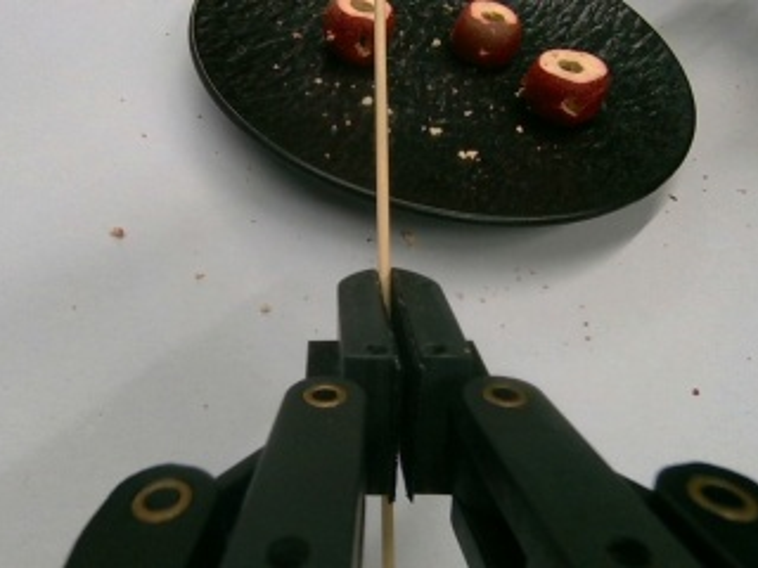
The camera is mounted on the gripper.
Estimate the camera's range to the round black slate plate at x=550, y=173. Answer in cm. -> Approximately 18.4 centimetres.
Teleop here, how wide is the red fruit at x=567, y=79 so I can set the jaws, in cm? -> Around 3.1 centimetres across.
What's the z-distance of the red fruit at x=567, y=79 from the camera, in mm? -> 191 millimetres.
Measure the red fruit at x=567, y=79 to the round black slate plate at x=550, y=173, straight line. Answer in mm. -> Around 39 millimetres.
